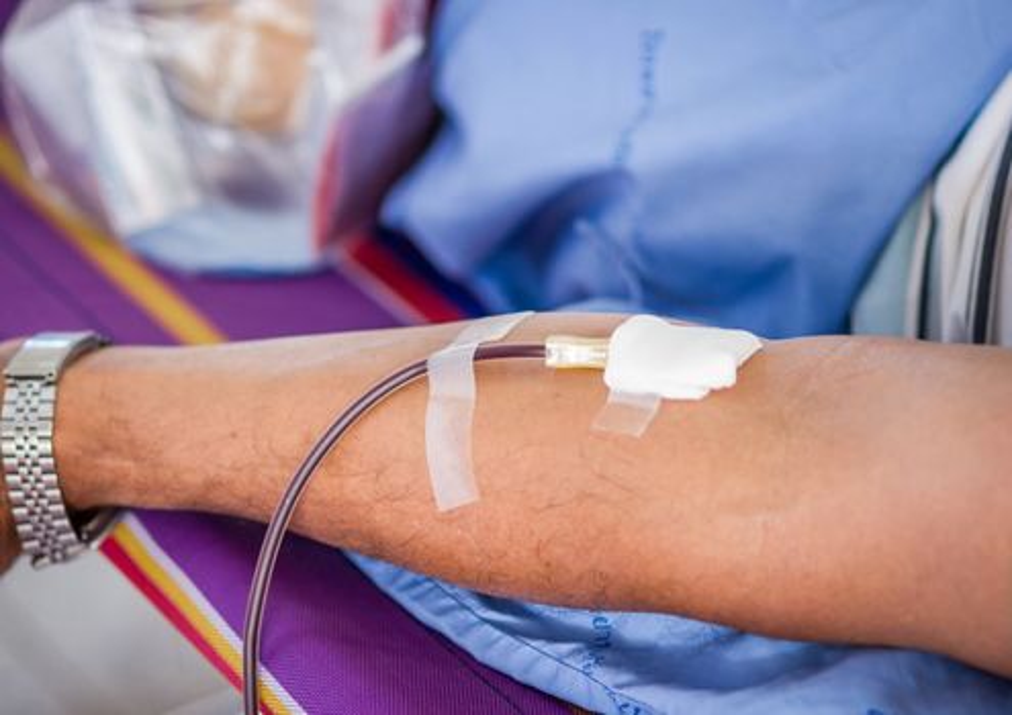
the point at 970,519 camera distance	57.9 centimetres
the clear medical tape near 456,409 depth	64.6 centimetres
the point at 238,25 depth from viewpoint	89.1 centimetres
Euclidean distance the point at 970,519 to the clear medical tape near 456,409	19.3 centimetres
